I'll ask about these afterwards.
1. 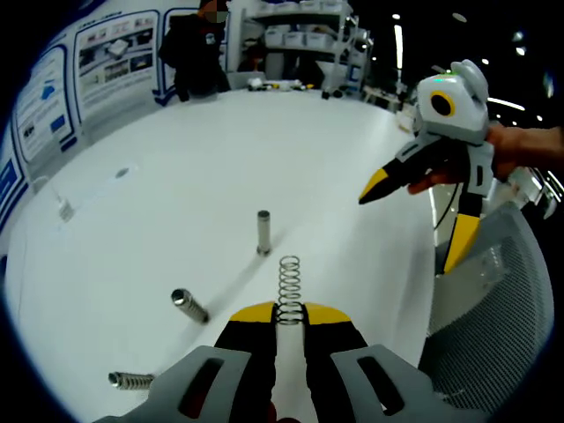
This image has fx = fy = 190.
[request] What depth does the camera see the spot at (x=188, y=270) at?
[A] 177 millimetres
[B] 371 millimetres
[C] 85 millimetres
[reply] [A] 177 millimetres
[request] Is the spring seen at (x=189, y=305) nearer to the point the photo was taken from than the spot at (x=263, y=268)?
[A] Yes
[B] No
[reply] [A] Yes
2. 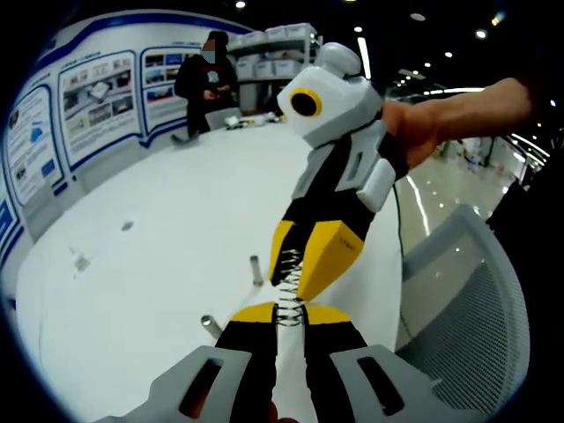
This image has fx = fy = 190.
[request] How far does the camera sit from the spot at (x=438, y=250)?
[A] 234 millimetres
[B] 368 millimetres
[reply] [A] 234 millimetres
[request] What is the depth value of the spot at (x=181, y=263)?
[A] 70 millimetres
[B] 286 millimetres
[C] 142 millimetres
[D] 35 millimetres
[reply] [B] 286 millimetres
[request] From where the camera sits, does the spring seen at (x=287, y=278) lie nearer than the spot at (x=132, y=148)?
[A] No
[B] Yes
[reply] [B] Yes
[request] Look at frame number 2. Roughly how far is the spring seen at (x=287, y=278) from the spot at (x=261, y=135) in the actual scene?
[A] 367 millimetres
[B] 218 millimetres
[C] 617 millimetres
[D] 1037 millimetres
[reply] [D] 1037 millimetres
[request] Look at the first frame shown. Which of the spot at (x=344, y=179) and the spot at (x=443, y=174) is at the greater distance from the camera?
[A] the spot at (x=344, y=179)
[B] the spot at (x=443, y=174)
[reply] [A] the spot at (x=344, y=179)
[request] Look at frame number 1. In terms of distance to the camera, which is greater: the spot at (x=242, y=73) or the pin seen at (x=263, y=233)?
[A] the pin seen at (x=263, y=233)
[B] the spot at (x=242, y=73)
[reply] [B] the spot at (x=242, y=73)
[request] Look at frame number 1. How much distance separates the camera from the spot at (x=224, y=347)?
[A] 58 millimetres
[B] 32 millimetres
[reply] [A] 58 millimetres
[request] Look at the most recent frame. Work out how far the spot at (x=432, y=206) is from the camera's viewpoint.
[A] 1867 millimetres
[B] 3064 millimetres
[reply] [A] 1867 millimetres
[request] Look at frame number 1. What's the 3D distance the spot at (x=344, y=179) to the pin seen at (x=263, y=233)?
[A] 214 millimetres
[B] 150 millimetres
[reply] [A] 214 millimetres
